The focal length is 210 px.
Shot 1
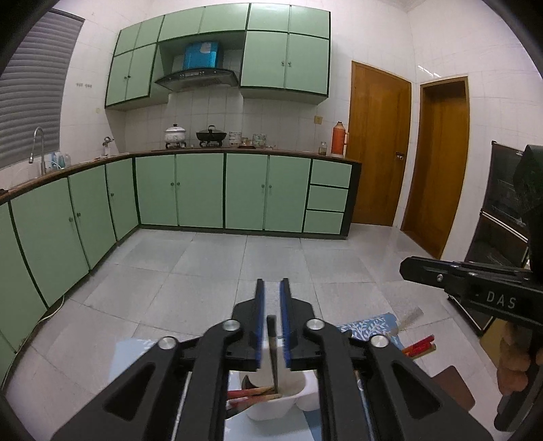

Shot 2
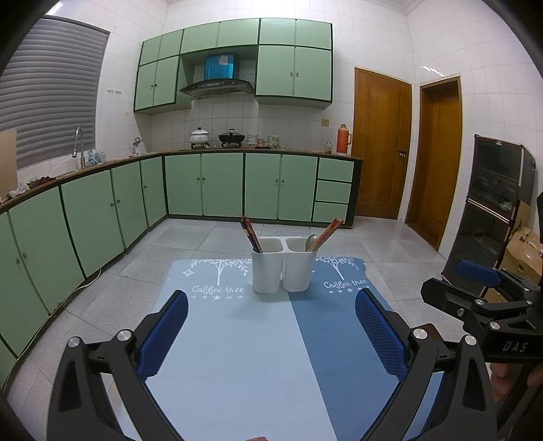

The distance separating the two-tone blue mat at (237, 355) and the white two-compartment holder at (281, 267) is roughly 0.22 meters.
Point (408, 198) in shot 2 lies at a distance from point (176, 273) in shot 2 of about 2.96 meters.
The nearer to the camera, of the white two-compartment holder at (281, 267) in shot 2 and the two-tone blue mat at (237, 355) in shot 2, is the two-tone blue mat.
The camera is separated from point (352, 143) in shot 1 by 2.12 meters.
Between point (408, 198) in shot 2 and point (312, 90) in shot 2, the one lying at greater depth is point (408, 198) in shot 2.
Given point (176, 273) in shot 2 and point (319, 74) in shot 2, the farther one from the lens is point (319, 74) in shot 2.
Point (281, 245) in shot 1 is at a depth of 1.82 meters.
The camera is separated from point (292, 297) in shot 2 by 0.49 meters.
